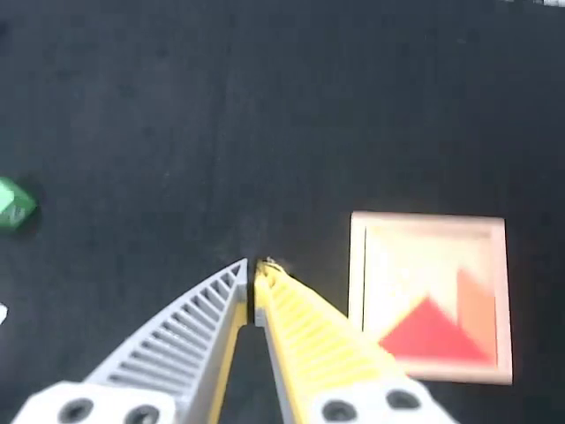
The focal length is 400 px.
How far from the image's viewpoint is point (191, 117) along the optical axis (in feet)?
1.130

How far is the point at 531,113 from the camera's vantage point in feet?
1.121

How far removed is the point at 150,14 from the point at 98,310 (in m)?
0.259

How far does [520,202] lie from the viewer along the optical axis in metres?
0.325

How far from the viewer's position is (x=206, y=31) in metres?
0.357

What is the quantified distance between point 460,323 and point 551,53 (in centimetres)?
25.1

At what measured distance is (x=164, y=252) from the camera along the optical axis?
0.324 meters

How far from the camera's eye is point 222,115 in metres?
0.345

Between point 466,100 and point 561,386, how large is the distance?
0.236 metres

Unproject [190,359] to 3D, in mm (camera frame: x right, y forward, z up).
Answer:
(-18, 87, -33)

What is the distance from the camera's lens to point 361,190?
1.079 feet

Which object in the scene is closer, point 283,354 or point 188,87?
point 283,354

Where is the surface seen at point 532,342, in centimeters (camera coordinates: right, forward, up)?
(19.7, 30.5, -10.3)

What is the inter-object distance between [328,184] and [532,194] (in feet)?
0.539

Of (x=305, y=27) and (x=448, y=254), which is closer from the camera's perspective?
(x=448, y=254)

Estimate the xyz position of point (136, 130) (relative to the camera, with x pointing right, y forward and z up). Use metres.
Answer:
(-0.117, 0.344, 0.065)

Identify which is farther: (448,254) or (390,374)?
(448,254)

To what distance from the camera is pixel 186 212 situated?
0.329 metres

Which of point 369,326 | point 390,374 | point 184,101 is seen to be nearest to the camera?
point 390,374

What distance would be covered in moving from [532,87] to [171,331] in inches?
14.80

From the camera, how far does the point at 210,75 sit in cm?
35.0

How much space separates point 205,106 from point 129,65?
0.078 meters

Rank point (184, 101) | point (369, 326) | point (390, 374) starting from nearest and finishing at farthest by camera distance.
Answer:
point (390, 374) < point (369, 326) < point (184, 101)
